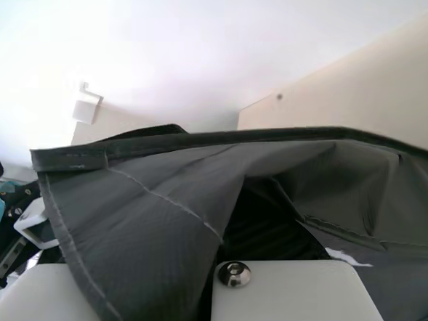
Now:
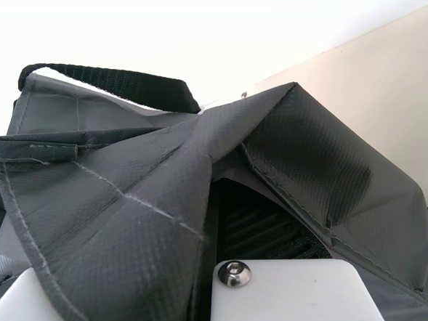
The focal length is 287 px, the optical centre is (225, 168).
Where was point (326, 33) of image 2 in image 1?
[360, 36]
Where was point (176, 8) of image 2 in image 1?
[228, 19]
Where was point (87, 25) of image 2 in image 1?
[146, 39]
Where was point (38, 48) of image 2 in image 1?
[99, 62]
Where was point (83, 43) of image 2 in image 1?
[139, 55]
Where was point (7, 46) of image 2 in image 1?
[73, 61]
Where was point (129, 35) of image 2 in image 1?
[182, 46]
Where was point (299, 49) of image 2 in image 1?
[334, 53]
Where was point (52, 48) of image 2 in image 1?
[111, 61]
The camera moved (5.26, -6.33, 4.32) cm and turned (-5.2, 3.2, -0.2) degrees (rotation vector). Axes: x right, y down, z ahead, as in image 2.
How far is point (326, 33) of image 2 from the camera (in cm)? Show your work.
In image 1: (360, 36)
Lens distortion: small
Corrected for the turn = (360, 36) rotated by (5.2, -3.2, 0.2) degrees = (347, 7)
Shift in y = 7 - 33 = -26 px
Pixels from centre = 7 - 168 = -161 px
Depth = (focal length × move down - pixels from centre × move ahead) / shift = (287 × (-6.33) - (-161) × 4.32) / (-26) = (-1816.71 - (-695.52)) / (-26) = -1121.19 / (-26) = 43.1 cm
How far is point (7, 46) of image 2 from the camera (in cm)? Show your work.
In image 1: (73, 61)
Lens distortion: small
Corrected for the turn = (73, 61) rotated by (5.2, -3.2, 0.2) degrees = (46, 25)
Shift in x = 46 - 7 = 39 px
Pixels from centre = 46 - 225 = -179 px
Depth = (focal length × move right - pixels from centre × move ahead) / shift = (287 × 5.26 - (-179) × 4.32) / 39 = (1509.62 - (-773.28)) / 39 = 2282.9 / 39 = 58.5 cm
